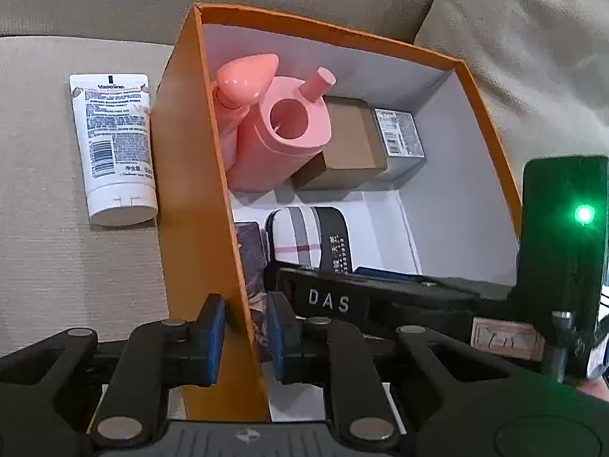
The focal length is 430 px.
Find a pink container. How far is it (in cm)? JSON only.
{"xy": [291, 99], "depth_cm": 23.7}
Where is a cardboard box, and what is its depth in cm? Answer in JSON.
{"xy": [457, 210], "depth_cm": 28.8}
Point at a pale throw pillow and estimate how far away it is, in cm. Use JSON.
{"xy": [562, 0], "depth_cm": 26.2}
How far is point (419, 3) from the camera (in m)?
0.351
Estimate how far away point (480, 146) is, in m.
0.269
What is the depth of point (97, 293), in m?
0.219
